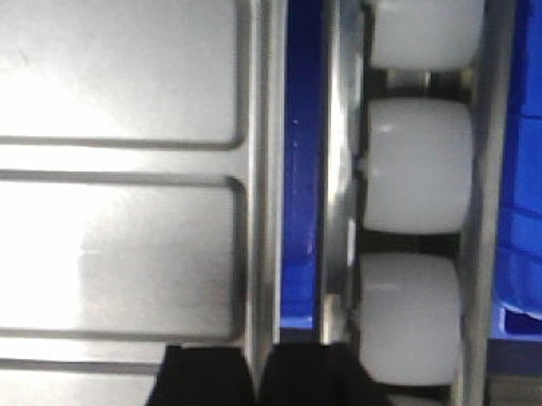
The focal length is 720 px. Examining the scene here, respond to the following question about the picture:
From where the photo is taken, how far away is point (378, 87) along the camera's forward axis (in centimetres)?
17.2

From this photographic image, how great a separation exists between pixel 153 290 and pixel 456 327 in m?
0.072

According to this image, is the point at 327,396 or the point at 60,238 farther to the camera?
the point at 60,238

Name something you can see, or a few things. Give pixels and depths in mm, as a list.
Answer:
- white roller (418,163): 164 mm

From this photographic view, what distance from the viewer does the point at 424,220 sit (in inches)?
6.61

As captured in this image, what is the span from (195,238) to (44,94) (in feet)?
0.152

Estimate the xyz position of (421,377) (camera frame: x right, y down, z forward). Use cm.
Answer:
(3.6, 4.2, 17.6)

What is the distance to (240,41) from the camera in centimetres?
15.7

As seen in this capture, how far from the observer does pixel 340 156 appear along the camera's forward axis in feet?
0.565

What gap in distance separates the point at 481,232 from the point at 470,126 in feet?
0.082

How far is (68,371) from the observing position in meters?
0.170

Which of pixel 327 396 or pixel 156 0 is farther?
pixel 156 0

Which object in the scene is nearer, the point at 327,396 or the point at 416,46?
the point at 327,396

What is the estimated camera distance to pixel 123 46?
157mm

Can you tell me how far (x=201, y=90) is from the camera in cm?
15.8

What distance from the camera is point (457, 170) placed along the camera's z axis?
0.538 feet

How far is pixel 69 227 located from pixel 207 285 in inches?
1.35

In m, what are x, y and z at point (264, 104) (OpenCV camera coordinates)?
(-0.001, -0.022, 0.159)
